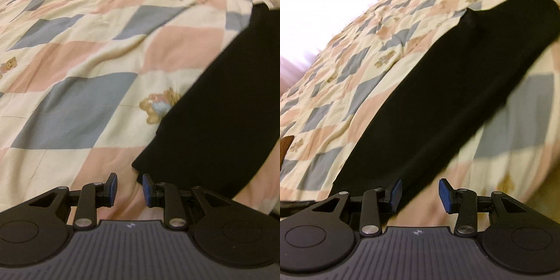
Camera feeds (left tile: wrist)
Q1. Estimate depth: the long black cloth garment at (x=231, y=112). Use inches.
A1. About 8.1 inches.

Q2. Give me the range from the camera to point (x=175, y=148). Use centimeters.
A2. About 19.6 centimeters.

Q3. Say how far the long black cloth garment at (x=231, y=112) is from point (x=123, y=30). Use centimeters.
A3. About 25.3 centimeters.

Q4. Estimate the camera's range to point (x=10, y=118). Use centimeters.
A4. About 20.4 centimeters.

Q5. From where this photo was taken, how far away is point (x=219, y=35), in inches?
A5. About 9.9 inches.

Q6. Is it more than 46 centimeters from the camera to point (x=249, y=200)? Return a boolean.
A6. False

